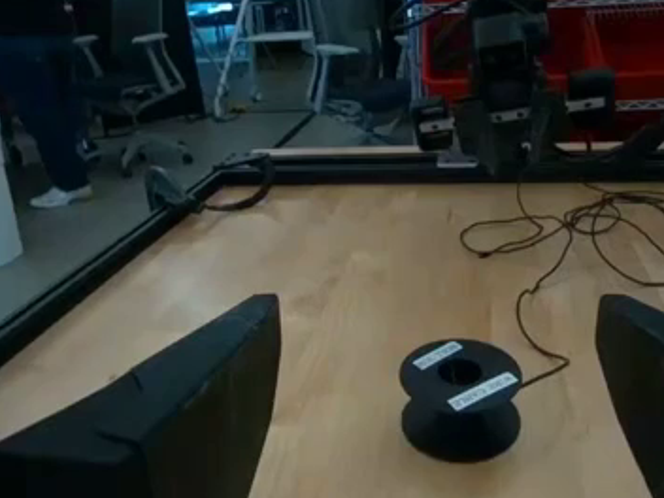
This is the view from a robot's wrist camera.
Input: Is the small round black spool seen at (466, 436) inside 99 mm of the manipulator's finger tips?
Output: No.
